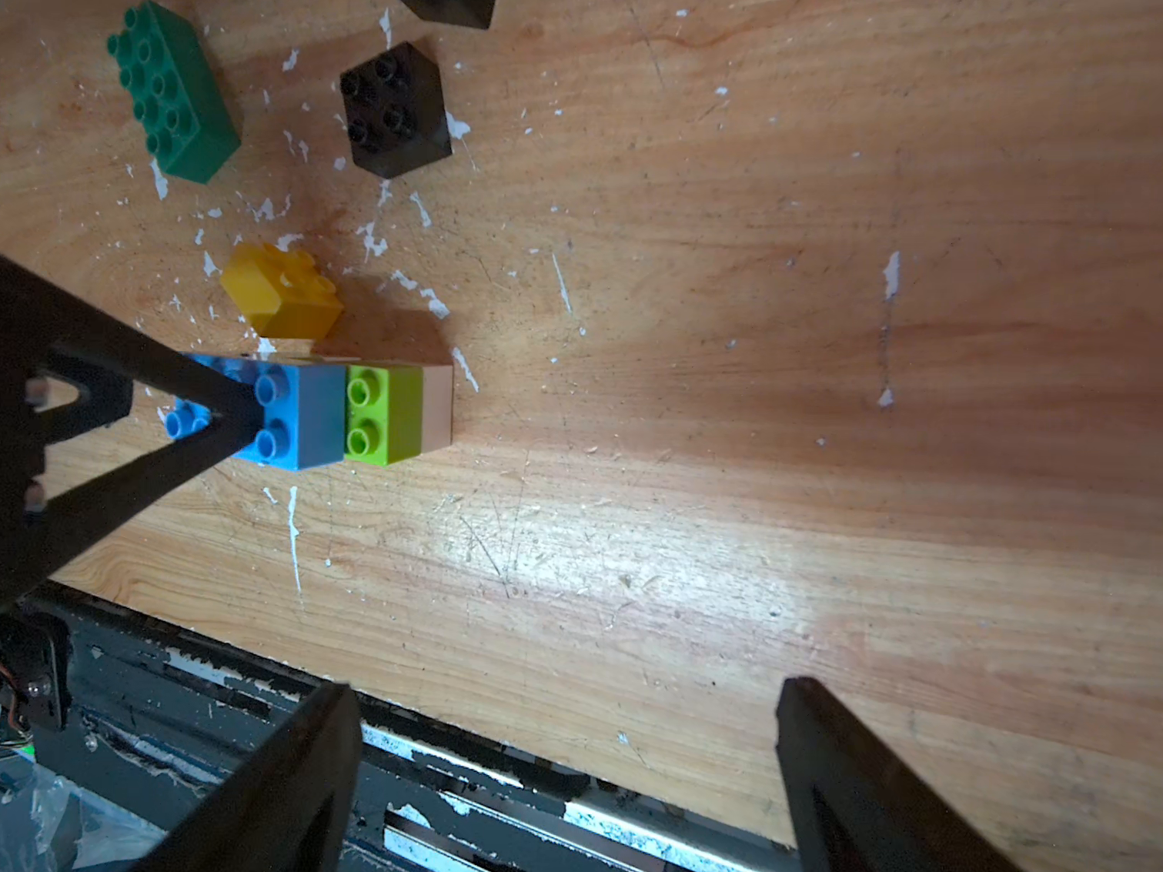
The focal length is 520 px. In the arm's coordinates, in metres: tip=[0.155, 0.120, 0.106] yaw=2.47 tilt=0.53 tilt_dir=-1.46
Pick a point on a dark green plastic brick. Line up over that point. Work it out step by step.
Dark green plastic brick: at (179, 108)
Going straight down, the gripper lands at: (673, 540)
Gap right in the picture ≈ -0.212 m
Gap up in the picture ≈ 0.160 m
Picture right, in the arm's axes = (cos(yaw), sin(yaw)) = (cos(2.47), sin(2.47)) = (-0.783, 0.622)
Picture up, in the arm's axes = (-sin(yaw), cos(yaw)) = (-0.622, -0.783)
Move = gap right × picture right + gap up × picture up = -0.212 × (-0.783, 0.622) + 0.160 × (-0.622, -0.783) = (0.066, -0.257) m
Target = tip + move = (0.155, 0.120) + (0.066, -0.257) = (0.221, -0.137) m
Distance to move = √(0.066² + (-0.257)²) = 0.265 m
Already lined up (within 0.02 m)? 0.265 ≥ 0.02, so no
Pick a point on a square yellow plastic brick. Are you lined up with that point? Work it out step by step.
Square yellow plastic brick: at (282, 295)
Going straight down, the gripper lands at: (673, 540)
Gap right in the picture ≈ -0.147 m
Gap up in the picture ≈ 0.082 m
Picture right, in the arm's axes = (cos(yaw), sin(yaw)) = (cos(2.47), sin(2.47)) = (-0.783, 0.622)
Picture up, in the arm's axes = (-sin(yaw), cos(yaw)) = (-0.622, -0.783)
Move = gap right × picture right + gap up × picture up = -0.147 × (-0.783, 0.622) + 0.082 × (-0.622, -0.783) = (0.064, -0.156) m
Target = tip + move = (0.155, 0.120) + (0.064, -0.156) = (0.219, -0.036) m
Distance to move = √(0.064² + (-0.156)²) = 0.169 m
Lined up (within 0.02 m)? 0.169 ≥ 0.02, so no
